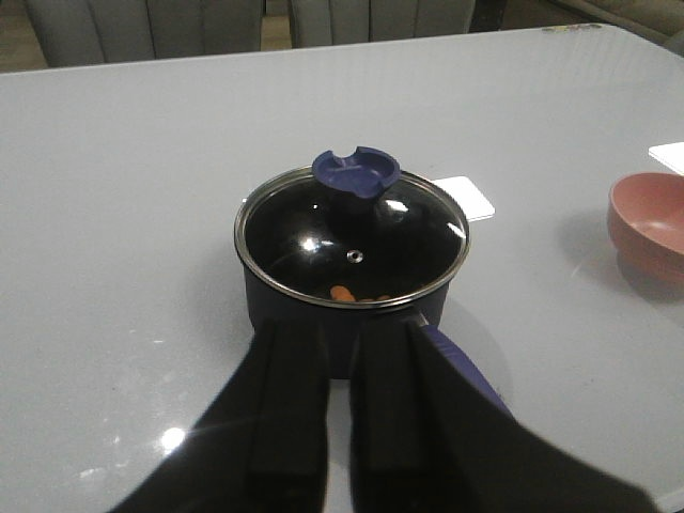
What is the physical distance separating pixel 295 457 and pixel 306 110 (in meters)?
0.679

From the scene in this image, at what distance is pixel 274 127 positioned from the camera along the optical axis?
2.234ft

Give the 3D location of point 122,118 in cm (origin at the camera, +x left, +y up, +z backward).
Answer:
(28.4, 14.8, -67.9)

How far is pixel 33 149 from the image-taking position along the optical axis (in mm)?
614

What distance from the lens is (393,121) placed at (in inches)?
27.90

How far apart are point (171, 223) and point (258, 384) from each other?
1.514 feet

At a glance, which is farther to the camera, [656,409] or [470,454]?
[656,409]

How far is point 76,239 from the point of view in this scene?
50.0 cm

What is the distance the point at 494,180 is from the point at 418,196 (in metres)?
0.225

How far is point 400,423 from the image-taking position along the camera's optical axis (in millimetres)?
91

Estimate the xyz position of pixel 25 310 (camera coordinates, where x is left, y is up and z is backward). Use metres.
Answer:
(0.258, -0.063, -0.430)

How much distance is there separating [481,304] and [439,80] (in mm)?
471

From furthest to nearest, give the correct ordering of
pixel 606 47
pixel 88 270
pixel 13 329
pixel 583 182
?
pixel 606 47 > pixel 583 182 > pixel 88 270 > pixel 13 329

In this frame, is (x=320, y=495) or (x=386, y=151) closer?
(x=320, y=495)

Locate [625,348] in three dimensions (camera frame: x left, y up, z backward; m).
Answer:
(-0.228, -0.094, -0.426)

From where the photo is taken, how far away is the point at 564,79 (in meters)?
0.846

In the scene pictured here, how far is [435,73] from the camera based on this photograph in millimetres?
843

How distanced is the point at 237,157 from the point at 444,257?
0.340 metres

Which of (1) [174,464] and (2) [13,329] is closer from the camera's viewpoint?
(1) [174,464]

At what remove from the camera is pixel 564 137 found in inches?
27.46

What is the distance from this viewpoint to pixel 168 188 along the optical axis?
1.866ft

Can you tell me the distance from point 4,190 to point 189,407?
34.8cm

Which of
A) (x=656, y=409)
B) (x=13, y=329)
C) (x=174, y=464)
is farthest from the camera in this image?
(x=13, y=329)
